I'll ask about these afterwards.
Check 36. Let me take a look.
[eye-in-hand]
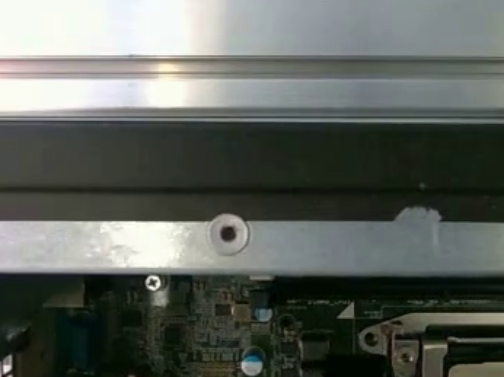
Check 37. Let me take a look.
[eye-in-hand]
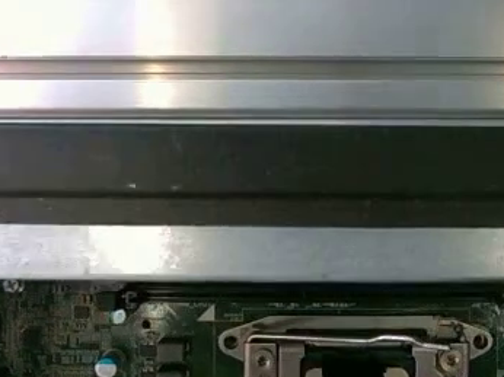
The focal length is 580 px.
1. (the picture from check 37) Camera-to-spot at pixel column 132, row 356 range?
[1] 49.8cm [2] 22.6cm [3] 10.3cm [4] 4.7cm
2
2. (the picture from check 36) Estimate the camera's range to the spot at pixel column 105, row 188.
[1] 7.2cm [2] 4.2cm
1
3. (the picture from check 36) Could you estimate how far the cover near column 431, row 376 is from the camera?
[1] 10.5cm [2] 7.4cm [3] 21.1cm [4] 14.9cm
3
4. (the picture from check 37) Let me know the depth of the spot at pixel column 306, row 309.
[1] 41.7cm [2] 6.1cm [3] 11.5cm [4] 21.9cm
4
